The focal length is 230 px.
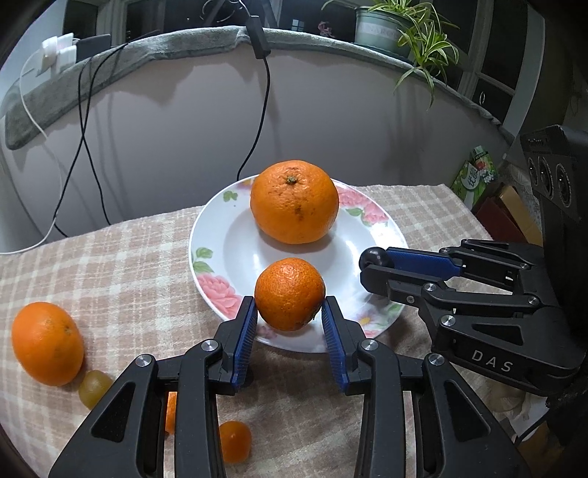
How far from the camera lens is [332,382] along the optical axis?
13.1cm

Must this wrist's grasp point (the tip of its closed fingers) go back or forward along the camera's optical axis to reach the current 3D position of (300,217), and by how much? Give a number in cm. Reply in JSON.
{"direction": "forward", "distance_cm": 3.0}

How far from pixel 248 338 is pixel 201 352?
0.086 ft

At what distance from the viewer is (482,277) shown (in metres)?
0.11

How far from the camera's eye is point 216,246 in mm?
166

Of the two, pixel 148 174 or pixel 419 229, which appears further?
pixel 148 174

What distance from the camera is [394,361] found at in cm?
6.6

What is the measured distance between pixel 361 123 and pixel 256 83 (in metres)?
0.21

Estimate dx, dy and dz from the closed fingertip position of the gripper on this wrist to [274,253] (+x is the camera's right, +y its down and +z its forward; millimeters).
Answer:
(-13, -27, 60)

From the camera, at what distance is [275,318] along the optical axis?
105 millimetres

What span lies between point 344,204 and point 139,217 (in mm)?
361

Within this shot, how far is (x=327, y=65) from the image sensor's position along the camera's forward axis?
0.27 m

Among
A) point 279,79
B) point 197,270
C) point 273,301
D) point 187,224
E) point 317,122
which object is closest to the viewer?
point 273,301

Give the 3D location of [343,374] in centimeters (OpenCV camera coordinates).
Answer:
(1.9, 4.6, 6.9)

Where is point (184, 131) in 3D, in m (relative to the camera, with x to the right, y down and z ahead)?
(-0.157, -0.168, 0.281)

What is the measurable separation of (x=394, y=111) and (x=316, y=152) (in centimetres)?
19.3

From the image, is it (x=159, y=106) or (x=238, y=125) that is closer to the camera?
(x=159, y=106)

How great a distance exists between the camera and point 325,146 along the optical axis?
390 mm

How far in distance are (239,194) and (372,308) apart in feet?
0.49

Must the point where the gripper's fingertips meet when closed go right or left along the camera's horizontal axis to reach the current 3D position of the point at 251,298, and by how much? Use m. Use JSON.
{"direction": "left", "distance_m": 0.020}

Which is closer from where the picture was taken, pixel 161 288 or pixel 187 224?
pixel 161 288

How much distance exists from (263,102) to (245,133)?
57 millimetres

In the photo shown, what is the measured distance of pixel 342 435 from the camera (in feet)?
0.34

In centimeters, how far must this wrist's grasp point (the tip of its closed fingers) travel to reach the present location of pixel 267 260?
6.2

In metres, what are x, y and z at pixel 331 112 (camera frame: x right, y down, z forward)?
(0.071, -0.227, 0.337)

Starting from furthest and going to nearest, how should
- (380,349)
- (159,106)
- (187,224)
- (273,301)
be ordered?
1. (159,106)
2. (187,224)
3. (273,301)
4. (380,349)

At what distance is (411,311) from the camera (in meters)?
0.17
